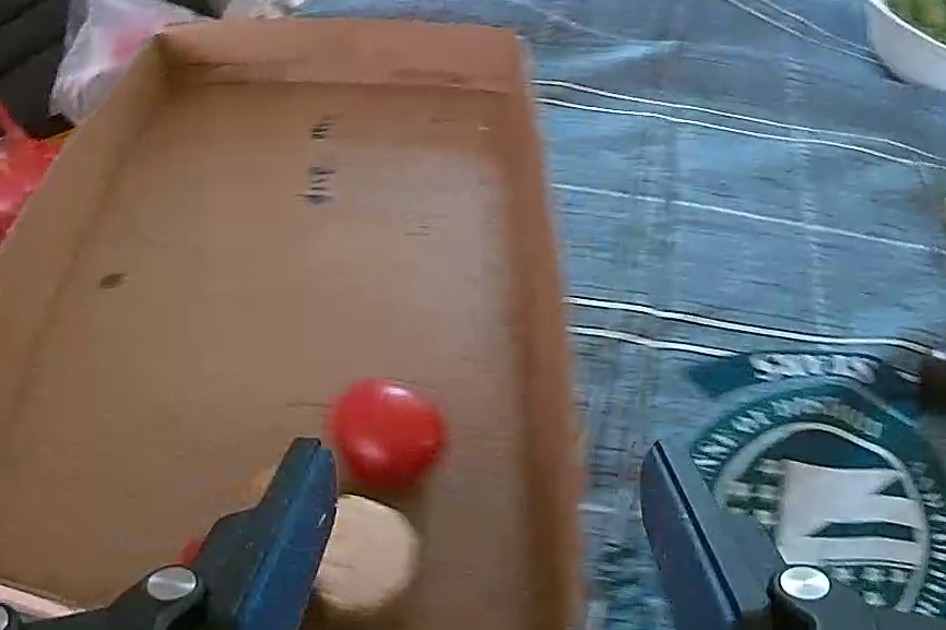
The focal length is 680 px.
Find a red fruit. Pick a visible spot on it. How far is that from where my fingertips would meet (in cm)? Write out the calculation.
Where the fingertips would meet: pixel (487, 454), depth ≈ 13.1 cm
Red fruit: pixel (388, 432), depth ≈ 18.5 cm
Forward = object depth - fingertip depth = 18.5 - 13.1 = 5.4 cm
Right of the fingertips ≈ -2.8 cm
Down from the fingertips ≈ 0.9 cm
Total distance = √(forward² + right² + down²) = √(5.4² + (-2.8)² + 0.9²) = 6.1 cm
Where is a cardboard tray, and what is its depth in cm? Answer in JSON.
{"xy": [235, 238], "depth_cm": 26.5}
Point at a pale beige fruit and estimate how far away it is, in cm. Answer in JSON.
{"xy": [371, 560], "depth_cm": 15.5}
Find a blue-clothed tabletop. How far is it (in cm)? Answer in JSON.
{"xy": [716, 151], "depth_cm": 32.5}
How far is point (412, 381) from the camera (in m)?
0.226
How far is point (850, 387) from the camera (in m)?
0.227
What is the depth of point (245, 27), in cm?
33.0
